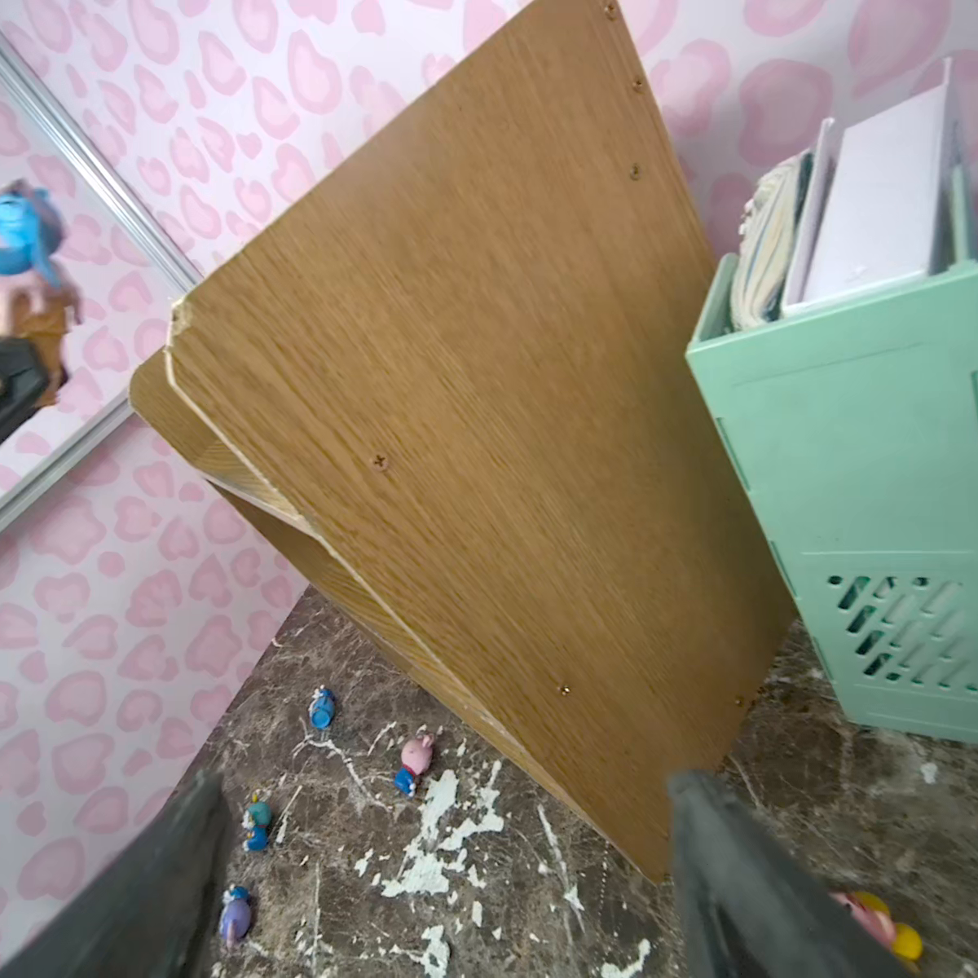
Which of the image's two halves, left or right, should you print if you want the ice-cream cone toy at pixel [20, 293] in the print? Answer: Left
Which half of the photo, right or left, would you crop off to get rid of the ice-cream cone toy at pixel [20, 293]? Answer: Left
